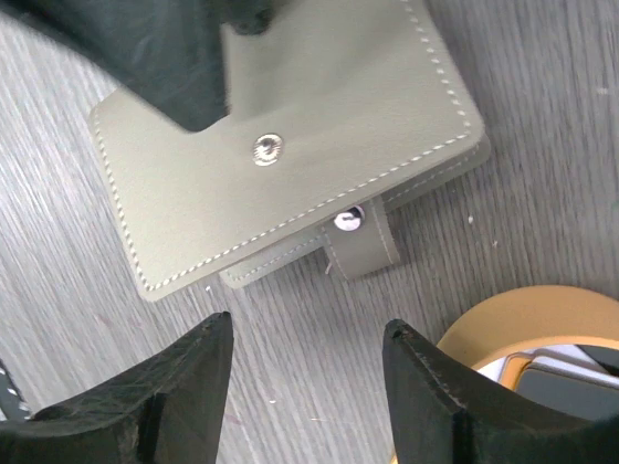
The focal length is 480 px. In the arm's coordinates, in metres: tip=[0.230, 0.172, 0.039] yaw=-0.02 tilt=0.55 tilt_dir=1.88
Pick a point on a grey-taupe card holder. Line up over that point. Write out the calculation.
Grey-taupe card holder: at (350, 127)
Going straight down, the gripper lands at: (323, 290)
Error right in the image ≈ 0.013 m
Error up in the image ≈ 0.061 m
Image right, in the arm's axes = (cos(yaw), sin(yaw)) = (cos(-0.02), sin(-0.02)) = (1.000, -0.020)
Image up, in the arm's axes = (-sin(yaw), cos(yaw)) = (0.020, 1.000)
Move = error right × image right + error up × image up = 0.013 × (1.000, -0.020) + 0.061 × (0.020, 1.000) = (0.014, 0.061) m
Goal = tip + move = (0.230, 0.172) + (0.014, 0.061) = (0.244, 0.233) m
Distance to move = √(0.014² + 0.061²) = 0.063 m
Already lined up (within 0.02 m)? 0.063 ≥ 0.02, so no
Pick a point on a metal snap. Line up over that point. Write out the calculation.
Metal snap: at (350, 223)
Going straight down, the gripper lands at: (323, 290)
Error right in the image ≈ 0.012 m
Error up in the image ≈ 0.032 m
Image right, in the arm's axes = (cos(yaw), sin(yaw)) = (cos(-0.02), sin(-0.02)) = (1.000, -0.020)
Image up, in the arm's axes = (-sin(yaw), cos(yaw)) = (0.020, 1.000)
Move = error right × image right + error up × image up = 0.012 × (1.000, -0.020) + 0.032 × (0.020, 1.000) = (0.013, 0.032) m
Goal = tip + move = (0.230, 0.172) + (0.013, 0.032) = (0.243, 0.204) m
Distance to move = √(0.013² + 0.032²) = 0.035 m
Already lined up (within 0.02 m)? 0.035 ≥ 0.02, so no
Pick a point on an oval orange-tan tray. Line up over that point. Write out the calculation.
Oval orange-tan tray: at (533, 317)
Going straight down, the gripper lands at: (323, 290)
Error right in the image ≈ 0.066 m
Error up in the image ≈ 0.010 m, ignoring height (the point only appears below the landing spot because of the viewpoint)
Image right, in the arm's axes = (cos(yaw), sin(yaw)) = (cos(-0.02), sin(-0.02)) = (1.000, -0.020)
Image up, in the arm's axes = (-sin(yaw), cos(yaw)) = (0.020, 1.000)
Move = error right × image right + error up × image up = 0.066 × (1.000, -0.020) + 0.010 × (0.020, 1.000) = (0.066, 0.009) m
Goal = tip + move = (0.230, 0.172) + (0.066, 0.009) = (0.296, 0.181) m
Distance to move = √(0.066² + 0.009²) = 0.067 m
Already lined up (within 0.02 m)? 0.067 ≥ 0.02, so no
